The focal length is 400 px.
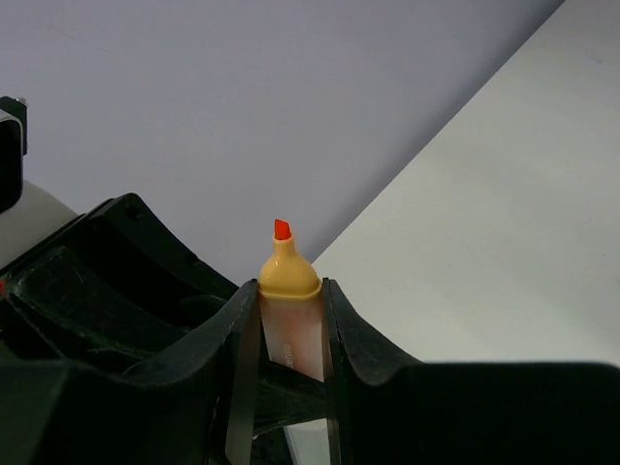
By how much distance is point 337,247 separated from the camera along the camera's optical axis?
60.7cm

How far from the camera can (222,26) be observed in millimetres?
471

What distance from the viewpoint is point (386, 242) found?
54.0 cm

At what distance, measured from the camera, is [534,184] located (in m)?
0.431

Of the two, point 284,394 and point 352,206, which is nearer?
point 284,394

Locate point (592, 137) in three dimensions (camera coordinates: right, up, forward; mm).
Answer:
(290, 97, 413)

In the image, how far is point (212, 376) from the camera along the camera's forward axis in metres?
0.069

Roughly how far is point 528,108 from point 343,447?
1.769 ft

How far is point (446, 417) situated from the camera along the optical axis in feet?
0.100

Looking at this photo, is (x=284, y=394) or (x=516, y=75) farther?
(x=516, y=75)

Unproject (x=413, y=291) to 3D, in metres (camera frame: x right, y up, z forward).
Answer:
(0.120, -0.068, 0.464)

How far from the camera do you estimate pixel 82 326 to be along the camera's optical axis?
0.130 m

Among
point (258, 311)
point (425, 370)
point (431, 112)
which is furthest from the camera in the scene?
point (431, 112)

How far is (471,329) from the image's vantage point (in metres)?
0.390

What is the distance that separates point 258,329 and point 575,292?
0.328m

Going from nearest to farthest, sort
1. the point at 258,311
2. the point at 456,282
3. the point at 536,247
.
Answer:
the point at 258,311, the point at 536,247, the point at 456,282

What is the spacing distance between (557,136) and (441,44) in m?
0.212

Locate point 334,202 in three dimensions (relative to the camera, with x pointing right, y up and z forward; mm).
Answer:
(38, 46, 637)

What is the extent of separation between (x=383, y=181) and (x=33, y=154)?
47.9cm

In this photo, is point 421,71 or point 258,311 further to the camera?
point 421,71

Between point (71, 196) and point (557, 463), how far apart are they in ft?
1.930

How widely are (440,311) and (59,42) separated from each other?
502 mm

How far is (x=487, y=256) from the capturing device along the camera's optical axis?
16.62 inches
